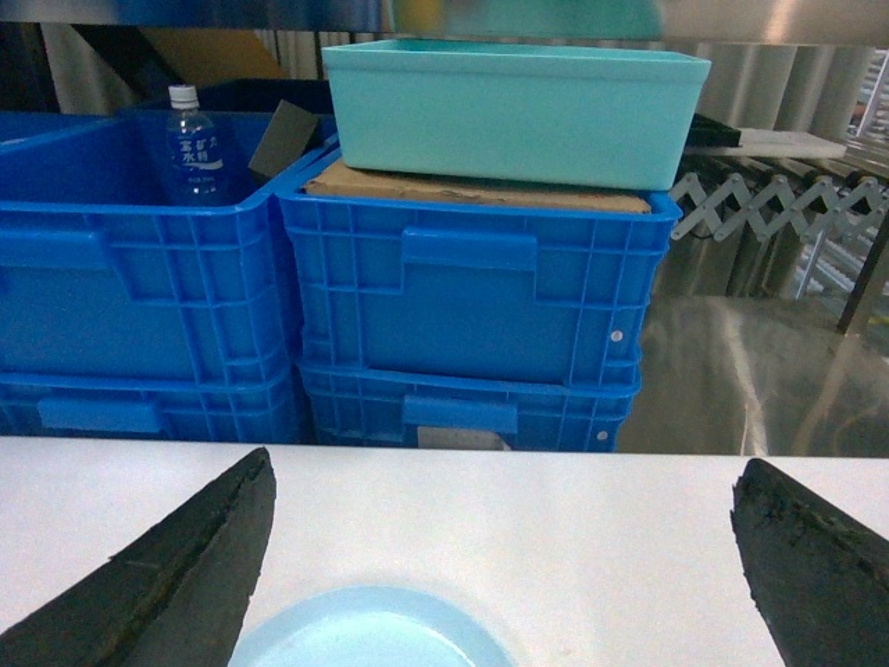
sideways move needed to align with the tray seen at (370,634)? In cm, please.
Just about 6.3 centimetres to the left.
Should the arm shift up or down, in the image from its camera, to be aimed at the tray seen at (370,634)?
The gripper should go down.
From the fingertips, how far forward (along the gripper axis) is the tray seen at (370,634)? In cm, please.
The tray seen at (370,634): 13.0 centimetres.
